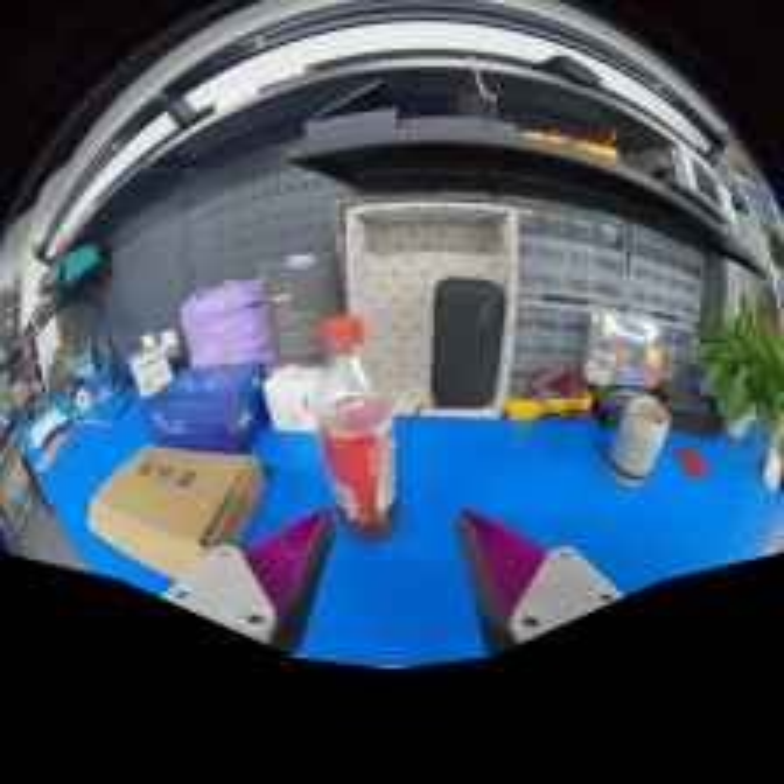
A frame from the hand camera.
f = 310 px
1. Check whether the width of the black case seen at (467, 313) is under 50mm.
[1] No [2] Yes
1
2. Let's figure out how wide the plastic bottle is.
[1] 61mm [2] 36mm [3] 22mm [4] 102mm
1
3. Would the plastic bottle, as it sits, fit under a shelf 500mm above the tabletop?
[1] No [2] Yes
2
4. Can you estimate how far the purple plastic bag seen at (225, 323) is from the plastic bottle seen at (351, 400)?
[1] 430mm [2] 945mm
1
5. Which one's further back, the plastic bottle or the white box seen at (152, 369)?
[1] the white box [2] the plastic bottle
1
